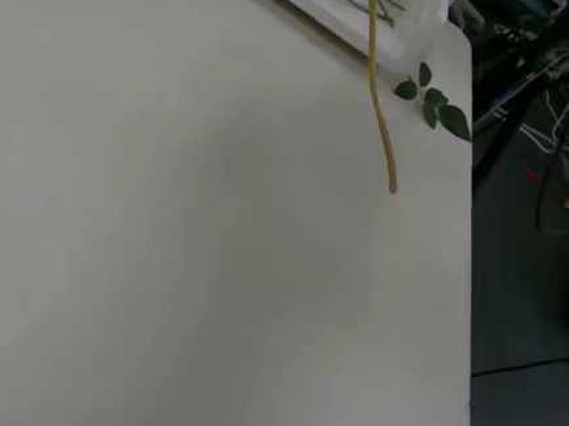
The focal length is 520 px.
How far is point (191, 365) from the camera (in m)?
0.378
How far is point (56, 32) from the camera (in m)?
0.506
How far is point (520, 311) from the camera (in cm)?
198.8
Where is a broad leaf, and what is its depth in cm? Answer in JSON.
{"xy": [455, 121], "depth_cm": 82.5}
